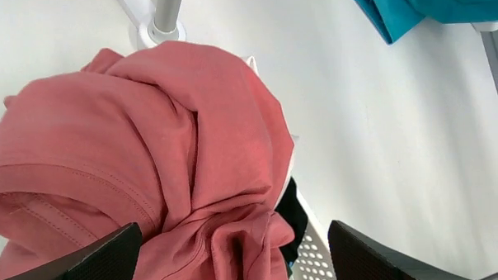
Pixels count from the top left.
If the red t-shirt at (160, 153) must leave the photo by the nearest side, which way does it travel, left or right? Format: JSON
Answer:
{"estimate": "left"}
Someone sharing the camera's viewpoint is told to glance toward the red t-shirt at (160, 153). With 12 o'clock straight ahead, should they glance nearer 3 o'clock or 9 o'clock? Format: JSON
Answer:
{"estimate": "9 o'clock"}
